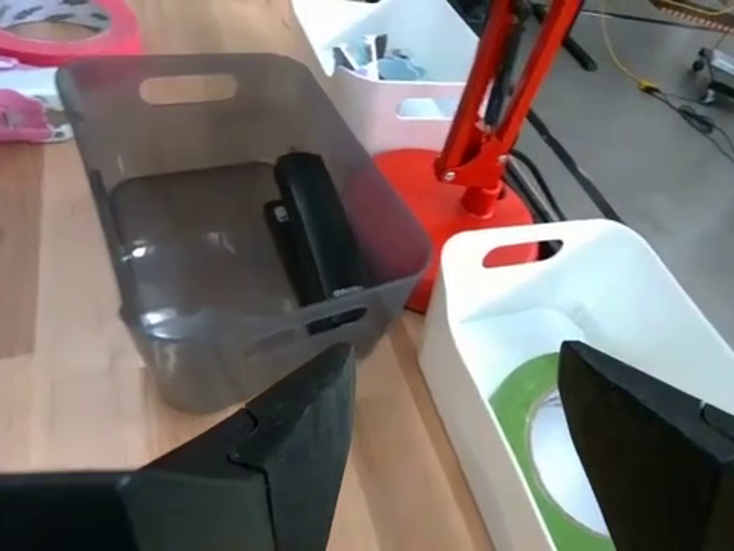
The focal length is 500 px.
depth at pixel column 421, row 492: 0.248 meters
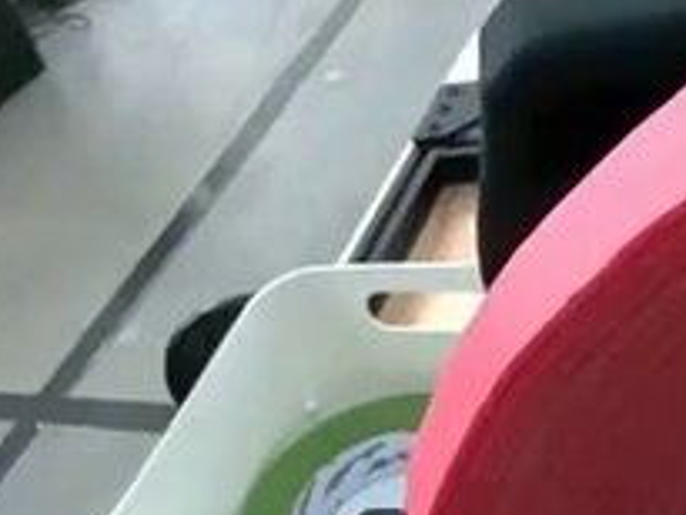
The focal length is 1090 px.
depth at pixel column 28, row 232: 2.816 meters
